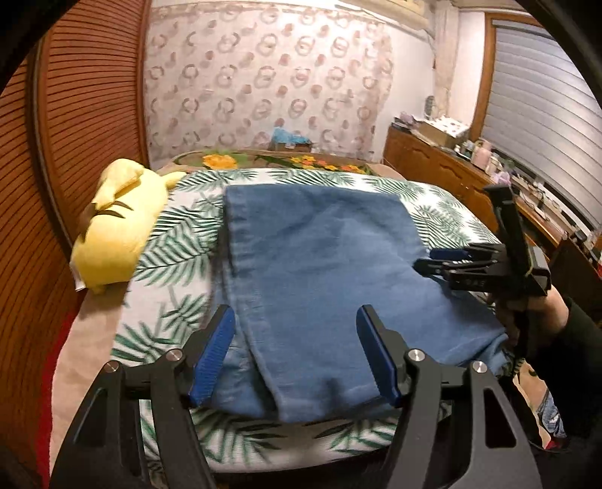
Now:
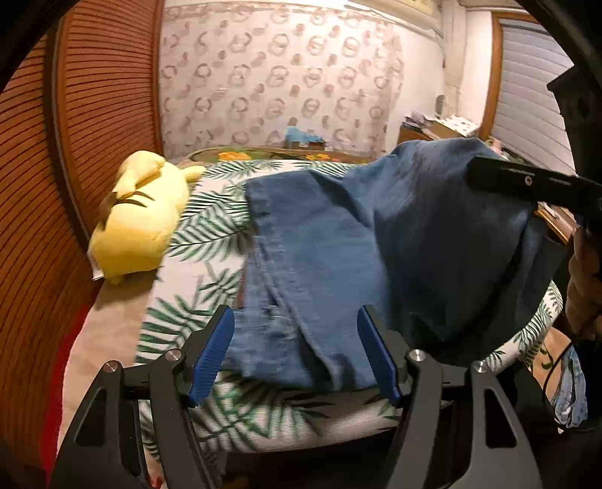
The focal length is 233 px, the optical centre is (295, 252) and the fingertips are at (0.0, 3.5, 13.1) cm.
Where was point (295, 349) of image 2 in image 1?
[249, 380]
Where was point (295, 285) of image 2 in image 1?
[258, 312]
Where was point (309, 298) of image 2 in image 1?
[269, 327]
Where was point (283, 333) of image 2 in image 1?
[236, 365]
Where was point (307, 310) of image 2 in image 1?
[265, 340]
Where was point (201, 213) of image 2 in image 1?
[169, 232]
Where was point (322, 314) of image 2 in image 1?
[281, 344]
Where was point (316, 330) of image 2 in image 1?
[273, 360]
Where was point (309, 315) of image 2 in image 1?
[266, 346]
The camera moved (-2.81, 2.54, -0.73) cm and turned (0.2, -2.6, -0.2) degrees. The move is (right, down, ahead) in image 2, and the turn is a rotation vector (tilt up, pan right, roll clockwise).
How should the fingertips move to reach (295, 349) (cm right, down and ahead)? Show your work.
Match in image 1: (249, 380)
Lens distortion: too large to triangulate
Estimated depth ≈ 13.6 cm
Right of the camera ≈ 0.0 cm
Down from the camera ≈ 6.0 cm
From the fingertips = (right, down, depth) − fingertips = (0.0, 6.0, 13.6) − (0.0, 3.5, 13.1) = (0.0, 2.5, 0.5) cm
Is that point where the fingertips would close? no
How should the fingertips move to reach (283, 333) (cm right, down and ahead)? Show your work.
Match in image 1: (236, 365)
Lens distortion: too large to triangulate
Estimated depth ≈ 14.2 cm
Right of the camera ≈ -0.8 cm
Down from the camera ≈ 5.2 cm
From the fingertips = (right, down, depth) − fingertips = (-0.8, 5.2, 14.2) − (0.0, 3.5, 13.1) = (-0.8, 1.7, 1.1) cm
Is that point where the fingertips would close? no
